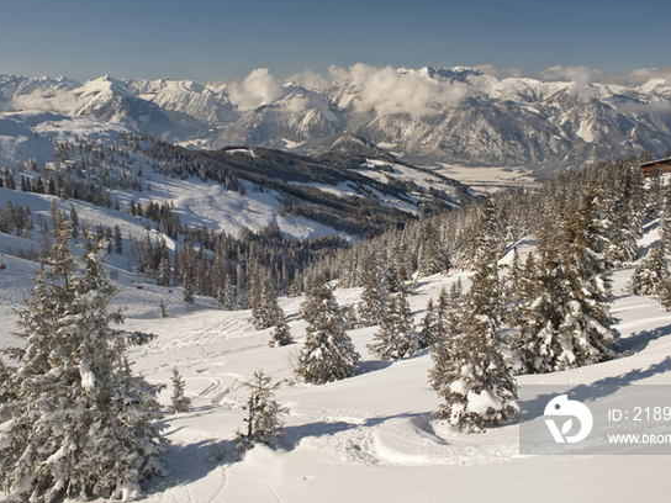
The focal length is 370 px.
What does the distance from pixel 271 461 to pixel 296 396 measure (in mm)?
10104

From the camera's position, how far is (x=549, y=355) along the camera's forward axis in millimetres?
19149

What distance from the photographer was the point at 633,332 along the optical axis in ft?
73.0

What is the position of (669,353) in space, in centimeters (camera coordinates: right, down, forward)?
(1346, 410, 1557)

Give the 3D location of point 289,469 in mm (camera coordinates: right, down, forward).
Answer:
(-1363, 6320, 10953)

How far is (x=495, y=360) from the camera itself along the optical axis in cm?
1224

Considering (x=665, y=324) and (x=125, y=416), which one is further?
(x=665, y=324)

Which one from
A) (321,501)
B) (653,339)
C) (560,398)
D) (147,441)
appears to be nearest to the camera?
(321,501)

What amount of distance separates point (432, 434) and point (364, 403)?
19.7 feet

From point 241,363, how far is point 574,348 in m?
25.7

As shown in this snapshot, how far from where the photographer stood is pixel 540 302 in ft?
62.3

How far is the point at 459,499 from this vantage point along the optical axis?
8.00 metres

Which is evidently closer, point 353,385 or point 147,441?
point 147,441

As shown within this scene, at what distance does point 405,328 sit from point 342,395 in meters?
12.4

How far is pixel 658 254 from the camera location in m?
33.0

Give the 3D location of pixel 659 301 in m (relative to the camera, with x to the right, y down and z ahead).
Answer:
(24.61, 3.77, 29.17)

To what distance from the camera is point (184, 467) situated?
39.4 ft

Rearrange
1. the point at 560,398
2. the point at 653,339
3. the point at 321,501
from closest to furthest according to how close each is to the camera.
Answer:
the point at 321,501
the point at 560,398
the point at 653,339

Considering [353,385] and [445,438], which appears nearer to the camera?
[445,438]

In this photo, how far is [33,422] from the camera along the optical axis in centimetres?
1050

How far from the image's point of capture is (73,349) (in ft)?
35.1

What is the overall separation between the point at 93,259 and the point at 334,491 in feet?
30.3

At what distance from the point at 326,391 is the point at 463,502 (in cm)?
1490
